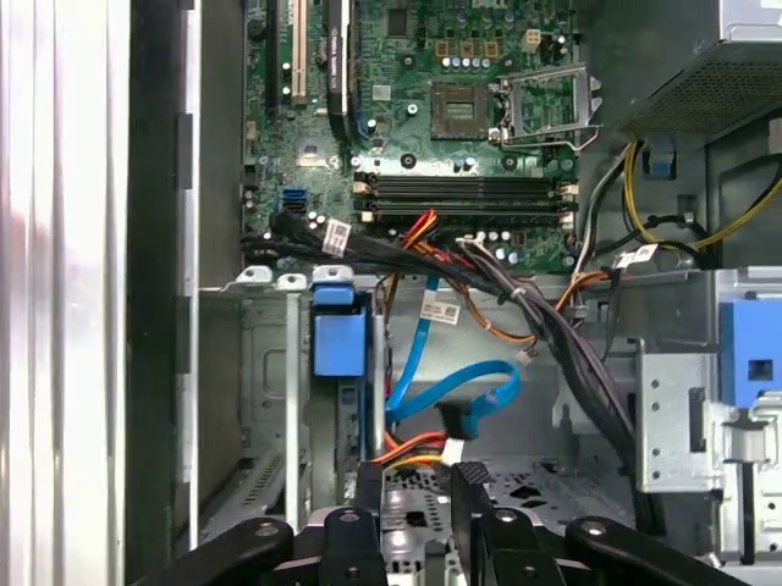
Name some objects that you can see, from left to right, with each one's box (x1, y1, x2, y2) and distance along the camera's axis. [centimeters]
1. green motherboard: [242, 0, 579, 272]; 35.9 cm
2. black RAM slot: [264, 0, 282, 117]; 34.9 cm
3. blue plastic latch: [313, 283, 356, 306]; 20.8 cm
4. blue plastic latch: [313, 308, 367, 377]; 21.3 cm
5. black RAM slot: [369, 201, 563, 217]; 34.4 cm
6. yellow cable: [624, 143, 782, 249]; 34.5 cm
7. blue plastic latch: [641, 138, 677, 181]; 37.1 cm
8. blue plastic latch: [720, 300, 782, 408]; 20.6 cm

